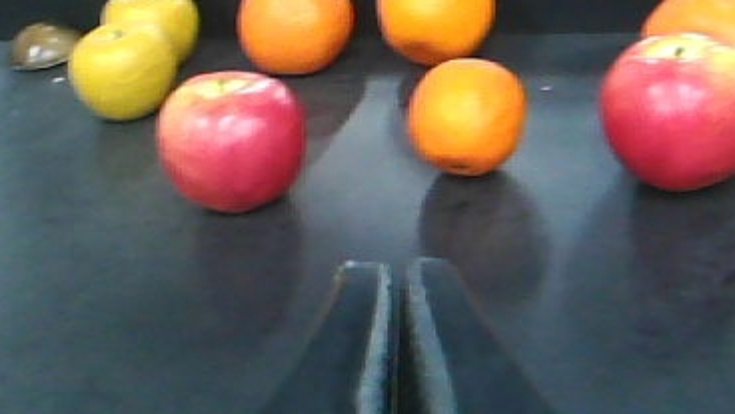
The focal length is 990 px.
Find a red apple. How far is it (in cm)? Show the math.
Pixel: (230, 125)
Endpoints: (156, 142), (304, 142)
Size in pixels = 304 − 156 = 148 px
True size ≈ 9.4 cm
Distance from the camera = focal length × true size / size in pixels = 990 × 9.4 / 148 = 62.9 cm
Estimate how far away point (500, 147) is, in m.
0.631
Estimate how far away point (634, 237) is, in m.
0.575
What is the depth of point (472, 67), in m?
0.644
